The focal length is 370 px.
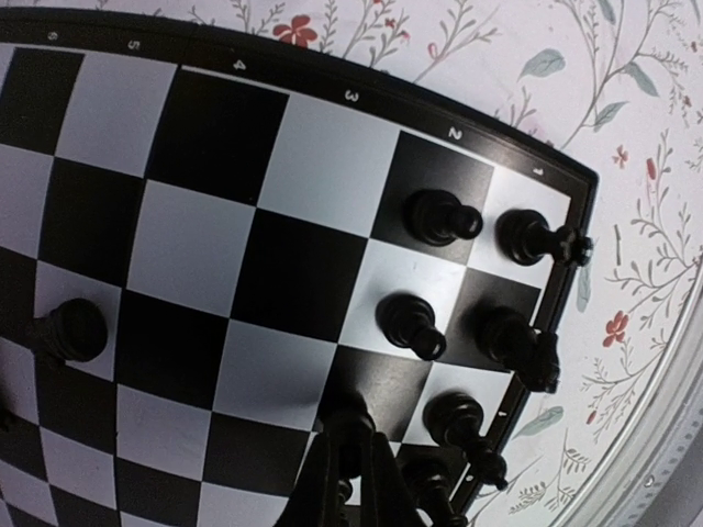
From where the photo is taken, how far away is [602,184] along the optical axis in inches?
5.19

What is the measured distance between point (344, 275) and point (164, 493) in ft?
0.340

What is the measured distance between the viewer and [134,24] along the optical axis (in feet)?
0.266

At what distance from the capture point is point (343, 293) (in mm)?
104

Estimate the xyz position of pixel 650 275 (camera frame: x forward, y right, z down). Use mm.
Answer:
(146, 152, 8)

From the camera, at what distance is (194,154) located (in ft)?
0.298

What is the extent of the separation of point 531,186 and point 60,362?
0.156 m

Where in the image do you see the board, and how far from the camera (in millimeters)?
(198, 132), 90 millimeters

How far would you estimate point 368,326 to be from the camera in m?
0.106

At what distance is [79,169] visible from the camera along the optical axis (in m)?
0.085

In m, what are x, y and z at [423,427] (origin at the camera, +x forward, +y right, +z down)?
(0.116, 0.025, 0.057)

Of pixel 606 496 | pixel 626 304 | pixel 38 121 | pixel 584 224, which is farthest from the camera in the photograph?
pixel 606 496

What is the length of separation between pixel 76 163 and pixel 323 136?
72 millimetres

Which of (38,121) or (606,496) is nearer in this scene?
(38,121)

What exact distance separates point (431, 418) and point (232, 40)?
131mm

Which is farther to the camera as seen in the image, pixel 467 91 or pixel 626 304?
pixel 626 304

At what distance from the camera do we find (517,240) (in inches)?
4.06

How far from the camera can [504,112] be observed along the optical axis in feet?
0.393
